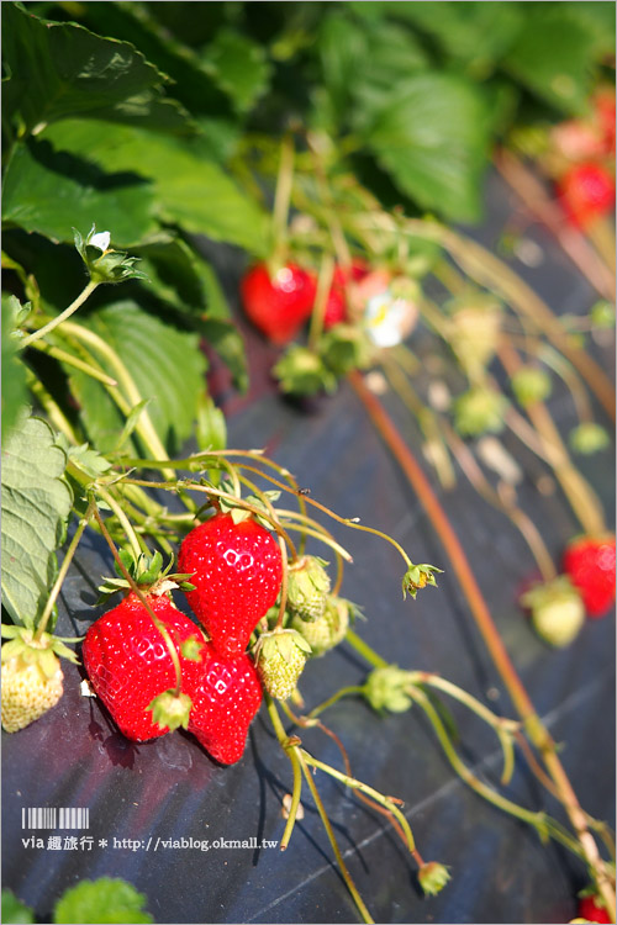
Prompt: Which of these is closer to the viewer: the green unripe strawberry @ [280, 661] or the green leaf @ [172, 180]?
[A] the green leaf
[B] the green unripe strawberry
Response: B

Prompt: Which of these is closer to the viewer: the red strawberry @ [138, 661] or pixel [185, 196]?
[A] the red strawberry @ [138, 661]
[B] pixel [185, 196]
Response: A

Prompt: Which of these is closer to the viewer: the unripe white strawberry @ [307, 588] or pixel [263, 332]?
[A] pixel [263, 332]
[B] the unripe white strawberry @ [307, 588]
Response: B

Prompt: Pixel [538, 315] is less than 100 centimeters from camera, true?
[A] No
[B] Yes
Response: B

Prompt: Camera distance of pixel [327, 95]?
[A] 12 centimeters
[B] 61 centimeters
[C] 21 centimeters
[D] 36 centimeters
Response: B

